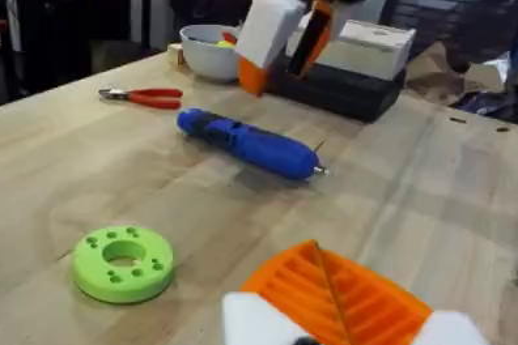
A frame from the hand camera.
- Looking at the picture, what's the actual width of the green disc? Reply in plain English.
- To grasp the green disc, the gripper must open about 8 cm.
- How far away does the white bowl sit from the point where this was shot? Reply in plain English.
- Seen from the camera, the white bowl lies at a depth of 83 cm.
